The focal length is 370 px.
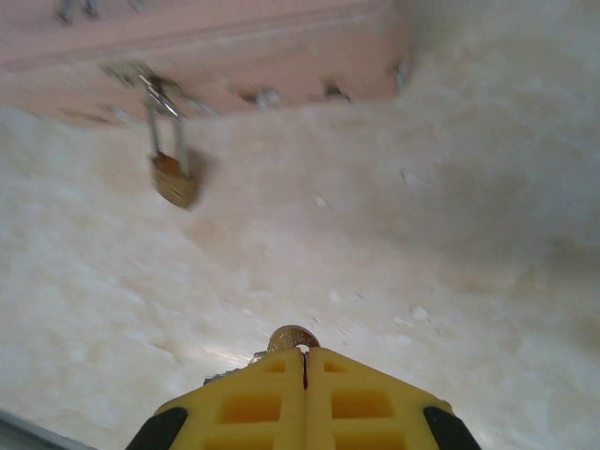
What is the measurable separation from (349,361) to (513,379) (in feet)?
0.483

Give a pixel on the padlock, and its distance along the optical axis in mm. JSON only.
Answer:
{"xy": [174, 178], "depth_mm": 214}

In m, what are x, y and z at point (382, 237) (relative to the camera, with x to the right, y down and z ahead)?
(0.045, 0.005, 0.204)

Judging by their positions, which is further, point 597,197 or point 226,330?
point 226,330

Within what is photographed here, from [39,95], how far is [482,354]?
269 millimetres

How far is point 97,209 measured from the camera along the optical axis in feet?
0.852

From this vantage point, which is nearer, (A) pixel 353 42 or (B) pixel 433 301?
(A) pixel 353 42

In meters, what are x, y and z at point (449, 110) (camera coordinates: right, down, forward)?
(0.080, -0.064, 0.196)

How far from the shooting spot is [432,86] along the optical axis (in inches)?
7.83

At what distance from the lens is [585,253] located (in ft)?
0.580

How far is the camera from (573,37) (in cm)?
18.1

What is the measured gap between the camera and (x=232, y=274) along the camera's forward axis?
229 mm

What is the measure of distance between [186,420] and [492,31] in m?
0.223

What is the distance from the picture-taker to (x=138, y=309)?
0.811ft

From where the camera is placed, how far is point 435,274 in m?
0.196

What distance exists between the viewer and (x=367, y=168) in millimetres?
208

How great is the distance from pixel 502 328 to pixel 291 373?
6.00 inches

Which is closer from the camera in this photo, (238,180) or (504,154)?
(504,154)
